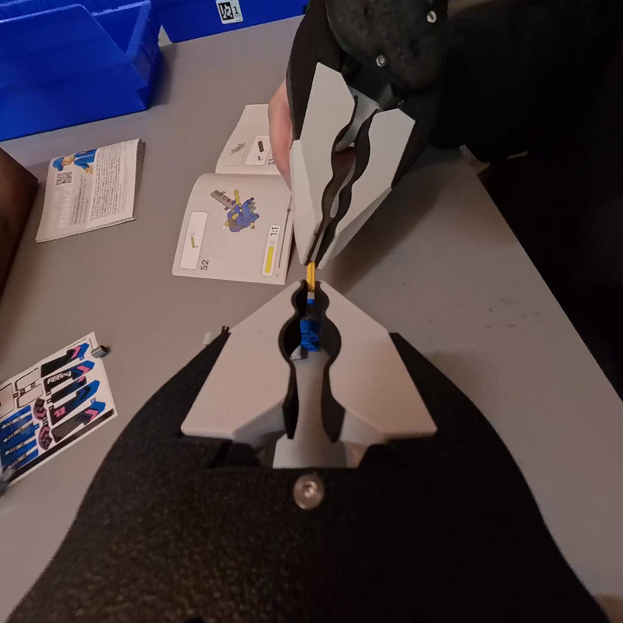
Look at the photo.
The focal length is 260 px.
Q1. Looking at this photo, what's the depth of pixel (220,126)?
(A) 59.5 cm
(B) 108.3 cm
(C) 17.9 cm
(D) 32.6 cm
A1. D

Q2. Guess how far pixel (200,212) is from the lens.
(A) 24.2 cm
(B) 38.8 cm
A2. A

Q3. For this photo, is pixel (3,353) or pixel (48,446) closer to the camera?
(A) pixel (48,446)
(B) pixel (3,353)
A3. A

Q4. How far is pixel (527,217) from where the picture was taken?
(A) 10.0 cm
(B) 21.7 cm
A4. B

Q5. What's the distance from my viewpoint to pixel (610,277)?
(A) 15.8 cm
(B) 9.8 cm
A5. A

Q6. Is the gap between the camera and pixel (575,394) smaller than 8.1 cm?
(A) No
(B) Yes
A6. A

